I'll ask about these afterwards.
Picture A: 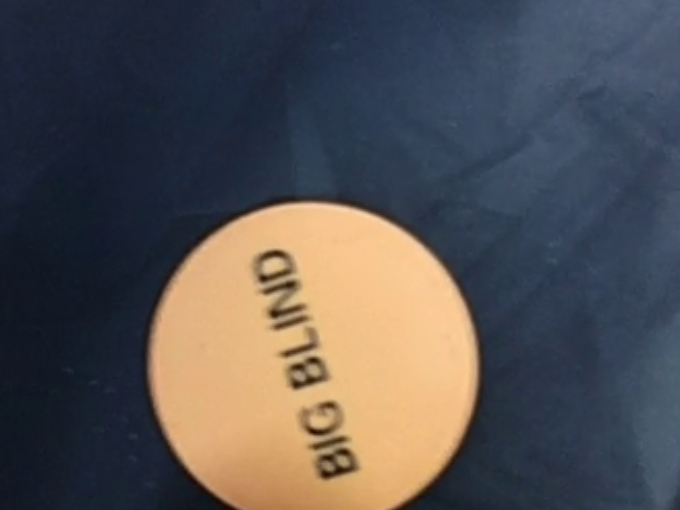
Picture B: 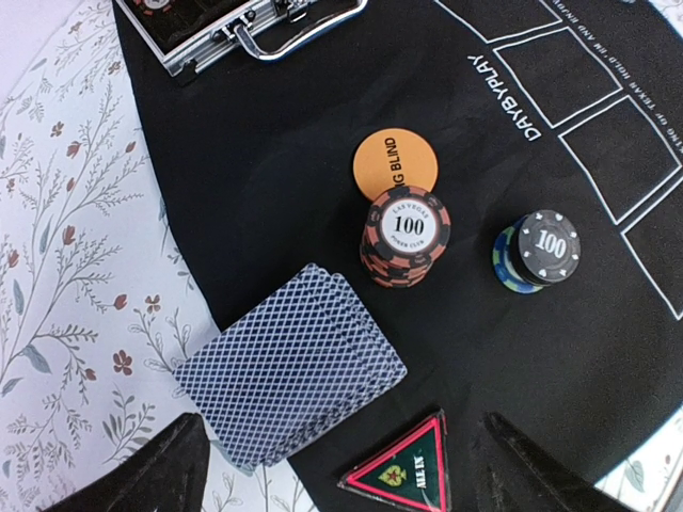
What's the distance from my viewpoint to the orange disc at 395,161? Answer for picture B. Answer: The camera is 20.2 cm from the orange disc at 395,161.
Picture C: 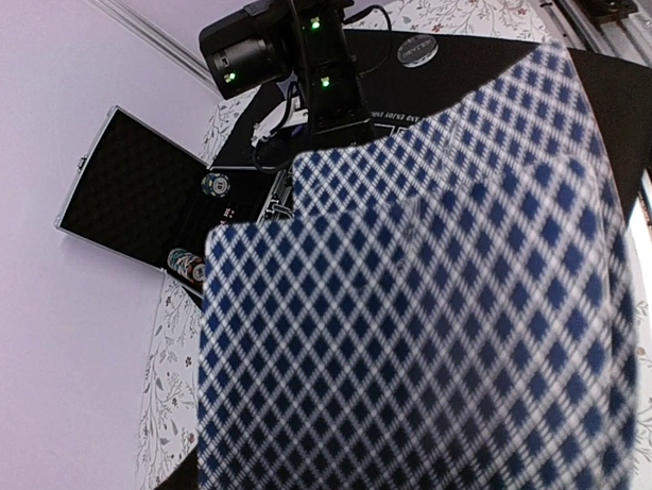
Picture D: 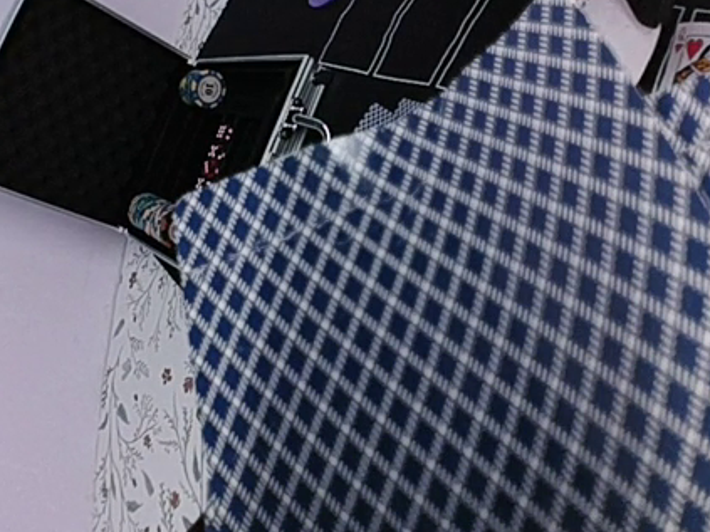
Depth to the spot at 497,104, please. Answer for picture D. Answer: Estimated at 6.1 cm.
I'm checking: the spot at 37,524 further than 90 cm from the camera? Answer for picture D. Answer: Nope.
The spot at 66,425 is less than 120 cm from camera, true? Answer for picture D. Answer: Yep.
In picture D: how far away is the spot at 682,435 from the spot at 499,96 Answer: About 4.1 cm, straight-line.
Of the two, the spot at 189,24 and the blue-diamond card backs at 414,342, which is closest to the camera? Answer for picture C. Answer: Going with the blue-diamond card backs at 414,342.
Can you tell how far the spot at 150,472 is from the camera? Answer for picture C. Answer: That's 46.9 cm.
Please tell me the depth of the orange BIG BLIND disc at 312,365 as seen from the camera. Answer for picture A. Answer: It's about 10.1 cm away.
